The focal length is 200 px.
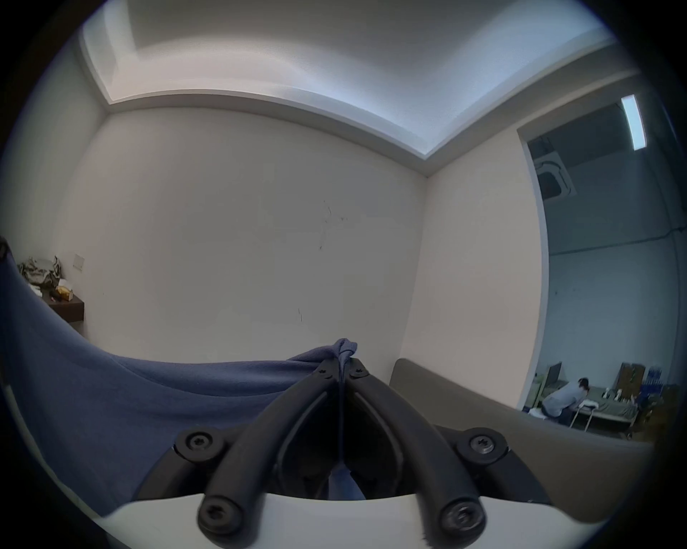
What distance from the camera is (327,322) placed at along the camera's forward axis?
1121 millimetres

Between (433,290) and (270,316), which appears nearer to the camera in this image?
(270,316)

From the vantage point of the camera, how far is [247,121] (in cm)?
103.6

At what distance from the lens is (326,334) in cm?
111.3

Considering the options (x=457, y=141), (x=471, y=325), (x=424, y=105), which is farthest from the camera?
(x=424, y=105)

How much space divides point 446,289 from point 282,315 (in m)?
0.906

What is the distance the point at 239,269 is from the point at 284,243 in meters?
0.281

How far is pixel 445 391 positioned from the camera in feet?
2.426

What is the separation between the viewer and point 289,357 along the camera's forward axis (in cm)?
104.2

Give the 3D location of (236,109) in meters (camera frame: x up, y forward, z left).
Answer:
(1.174, 0.995, 0.760)

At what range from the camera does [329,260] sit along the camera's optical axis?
3.766ft

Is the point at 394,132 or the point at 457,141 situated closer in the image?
the point at 457,141

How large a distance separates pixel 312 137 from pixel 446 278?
4.055ft

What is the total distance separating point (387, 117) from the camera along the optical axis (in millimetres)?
1258

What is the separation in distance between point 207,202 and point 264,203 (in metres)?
0.351

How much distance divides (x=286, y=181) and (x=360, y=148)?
1.976 feet

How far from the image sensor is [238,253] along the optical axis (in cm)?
100.0

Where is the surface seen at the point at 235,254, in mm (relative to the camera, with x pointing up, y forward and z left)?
(109, 997, 580)

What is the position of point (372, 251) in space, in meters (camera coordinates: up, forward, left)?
(0.146, 1.231, -0.176)

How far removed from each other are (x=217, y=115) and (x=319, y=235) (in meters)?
1.206

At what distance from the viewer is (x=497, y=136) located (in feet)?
2.517

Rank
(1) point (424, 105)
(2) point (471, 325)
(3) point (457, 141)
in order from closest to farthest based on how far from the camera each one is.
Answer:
(2) point (471, 325)
(3) point (457, 141)
(1) point (424, 105)
